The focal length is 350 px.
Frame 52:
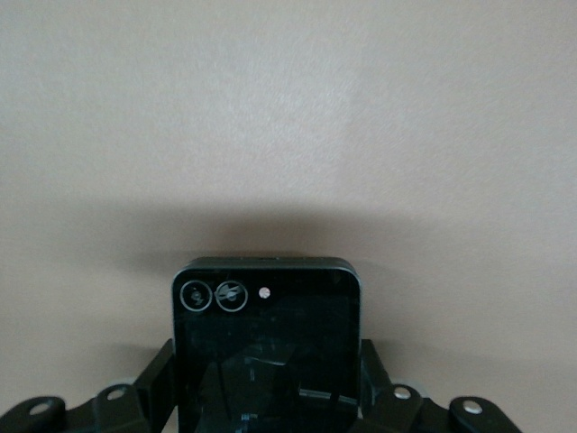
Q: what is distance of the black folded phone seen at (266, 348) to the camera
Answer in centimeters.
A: 13.1 centimeters
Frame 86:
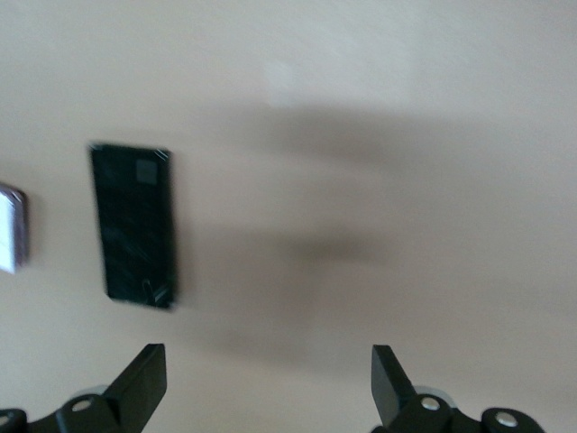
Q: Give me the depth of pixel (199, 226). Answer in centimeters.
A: 31.9 centimeters
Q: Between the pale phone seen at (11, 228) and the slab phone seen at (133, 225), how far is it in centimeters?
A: 12.7 centimeters
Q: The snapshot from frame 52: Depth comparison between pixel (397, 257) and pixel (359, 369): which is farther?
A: pixel (397, 257)
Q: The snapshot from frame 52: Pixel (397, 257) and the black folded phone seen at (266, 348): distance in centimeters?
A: 6.8 centimeters
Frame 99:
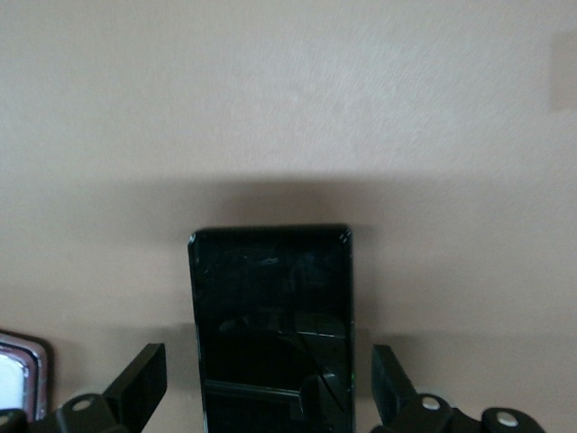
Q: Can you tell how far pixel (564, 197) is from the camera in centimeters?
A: 13.9 centimeters
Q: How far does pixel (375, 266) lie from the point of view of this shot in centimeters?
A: 15.2 centimeters
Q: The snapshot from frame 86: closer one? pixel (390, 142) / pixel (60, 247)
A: pixel (390, 142)
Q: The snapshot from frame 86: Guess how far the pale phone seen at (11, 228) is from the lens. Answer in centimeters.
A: 33.7 centimeters
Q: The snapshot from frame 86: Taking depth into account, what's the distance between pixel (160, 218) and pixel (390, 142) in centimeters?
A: 20.9 centimeters
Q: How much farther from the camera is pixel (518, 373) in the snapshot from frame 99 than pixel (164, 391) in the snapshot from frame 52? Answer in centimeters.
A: 2.5 centimeters
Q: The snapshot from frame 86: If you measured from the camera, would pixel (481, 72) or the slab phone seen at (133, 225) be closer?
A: pixel (481, 72)
